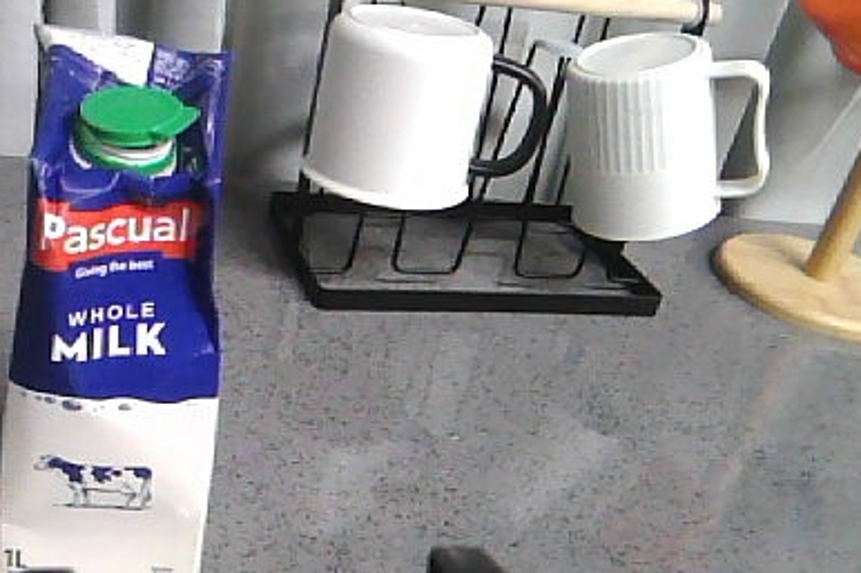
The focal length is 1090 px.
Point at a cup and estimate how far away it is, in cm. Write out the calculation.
Pixel: (407, 72)
Edges: (411, 207), (449, 17)
Size in the image = √((449 − 411)² + (207 − 17)²) = 194 px
Actual size ≈ 10.1 cm
Distance from the camera = focal length × actual size / size in the image = 1090 × 10.1 / 194 = 56.7 cm
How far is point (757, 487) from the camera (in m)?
0.549
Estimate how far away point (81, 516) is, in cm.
37.6
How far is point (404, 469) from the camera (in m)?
0.515
